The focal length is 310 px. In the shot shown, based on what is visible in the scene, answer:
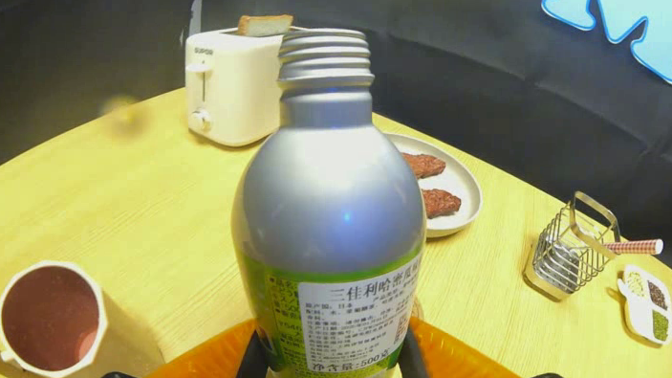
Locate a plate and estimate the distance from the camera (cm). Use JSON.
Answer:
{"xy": [469, 195], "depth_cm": 36.5}

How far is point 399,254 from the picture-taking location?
83 millimetres

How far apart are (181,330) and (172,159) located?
0.288m

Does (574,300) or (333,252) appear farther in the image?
(574,300)

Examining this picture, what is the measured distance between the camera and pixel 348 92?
8.3cm

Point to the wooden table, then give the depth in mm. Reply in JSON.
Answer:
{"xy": [134, 208], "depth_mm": 314}

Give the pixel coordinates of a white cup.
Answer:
[51,319]

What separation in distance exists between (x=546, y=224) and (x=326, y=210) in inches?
16.42

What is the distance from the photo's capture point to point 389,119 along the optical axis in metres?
0.606

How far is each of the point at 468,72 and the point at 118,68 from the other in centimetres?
89.5

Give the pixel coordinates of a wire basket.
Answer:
[570,246]

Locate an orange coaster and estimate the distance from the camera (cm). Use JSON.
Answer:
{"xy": [200, 367], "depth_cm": 8.8}

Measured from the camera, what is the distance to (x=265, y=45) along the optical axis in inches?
13.98

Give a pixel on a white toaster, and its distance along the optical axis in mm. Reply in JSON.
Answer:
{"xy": [231, 84], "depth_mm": 355}

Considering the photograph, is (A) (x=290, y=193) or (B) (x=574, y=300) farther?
(B) (x=574, y=300)

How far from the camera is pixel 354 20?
59.4cm

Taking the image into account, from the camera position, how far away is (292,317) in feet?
0.282

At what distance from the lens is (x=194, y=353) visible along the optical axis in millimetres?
98

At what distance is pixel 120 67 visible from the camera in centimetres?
67.6

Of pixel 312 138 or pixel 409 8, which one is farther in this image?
pixel 409 8

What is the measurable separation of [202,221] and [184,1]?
2.843 feet

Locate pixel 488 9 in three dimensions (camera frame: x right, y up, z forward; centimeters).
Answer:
(28.3, 38.7, 43.8)

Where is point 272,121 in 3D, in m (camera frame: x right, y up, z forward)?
(-0.094, 0.117, 0.453)
